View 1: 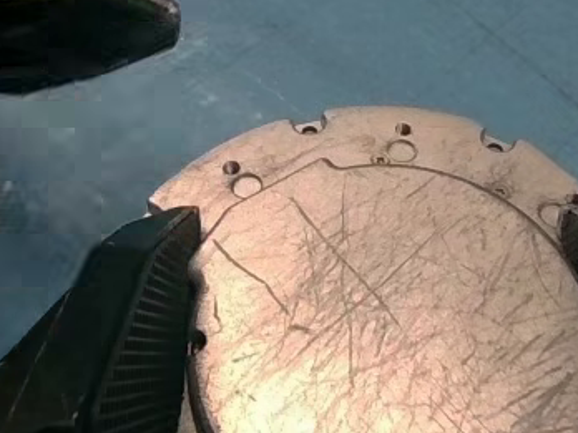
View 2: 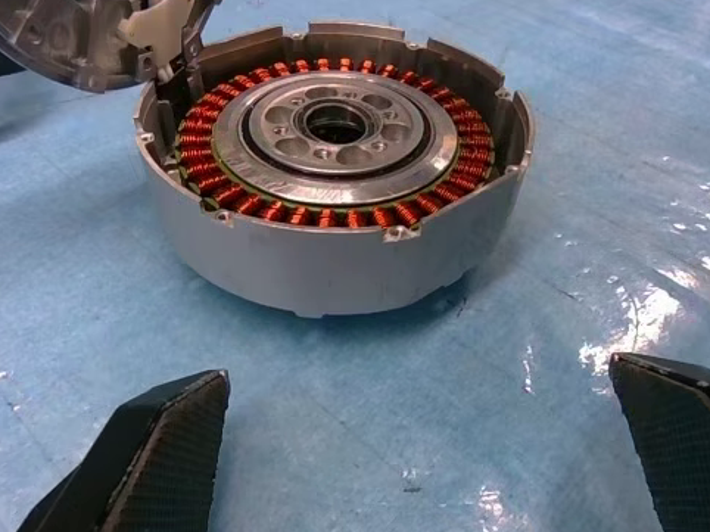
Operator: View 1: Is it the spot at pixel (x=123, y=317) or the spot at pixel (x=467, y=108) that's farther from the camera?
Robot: The spot at pixel (x=467, y=108)
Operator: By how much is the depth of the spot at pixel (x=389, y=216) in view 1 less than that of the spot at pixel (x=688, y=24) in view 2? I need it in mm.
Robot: 173 millimeters
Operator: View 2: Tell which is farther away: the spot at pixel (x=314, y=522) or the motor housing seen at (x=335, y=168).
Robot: The motor housing seen at (x=335, y=168)
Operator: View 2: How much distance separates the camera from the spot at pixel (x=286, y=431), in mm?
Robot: 110 millimeters
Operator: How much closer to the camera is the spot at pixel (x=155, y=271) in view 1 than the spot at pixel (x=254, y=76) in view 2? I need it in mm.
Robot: 79 millimeters
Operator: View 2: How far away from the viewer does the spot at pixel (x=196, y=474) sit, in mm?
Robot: 89 millimeters
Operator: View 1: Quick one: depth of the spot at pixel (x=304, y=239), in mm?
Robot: 99 millimeters
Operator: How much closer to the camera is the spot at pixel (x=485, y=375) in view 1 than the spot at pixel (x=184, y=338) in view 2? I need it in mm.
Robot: 39 millimeters
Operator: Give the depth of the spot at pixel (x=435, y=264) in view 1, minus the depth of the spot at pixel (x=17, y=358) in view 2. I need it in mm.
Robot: -23 millimeters
